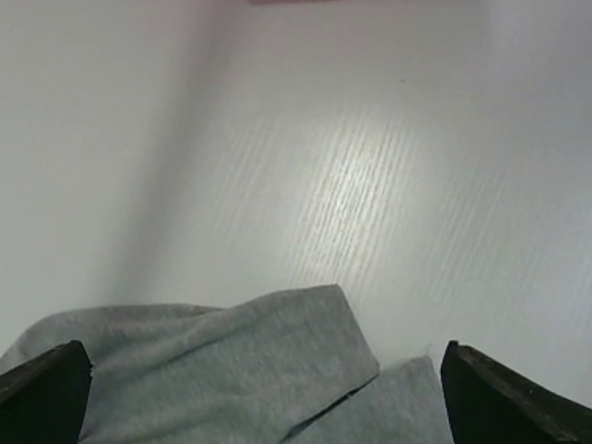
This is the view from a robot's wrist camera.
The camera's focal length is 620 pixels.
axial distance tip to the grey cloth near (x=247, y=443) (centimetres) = 8
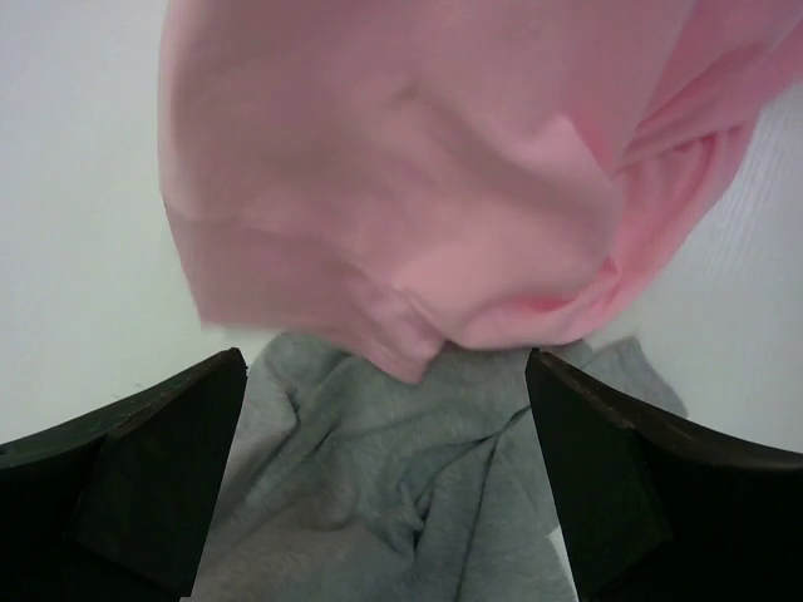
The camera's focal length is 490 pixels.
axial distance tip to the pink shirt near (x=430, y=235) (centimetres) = 12
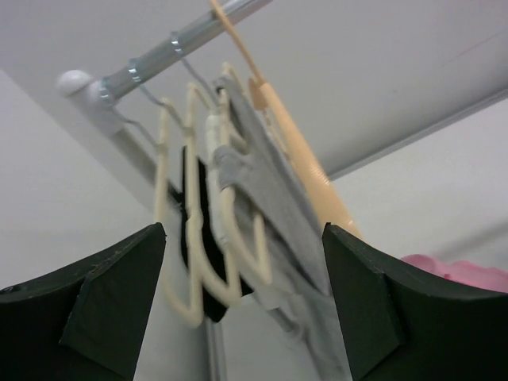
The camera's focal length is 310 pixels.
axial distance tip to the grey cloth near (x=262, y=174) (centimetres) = 14
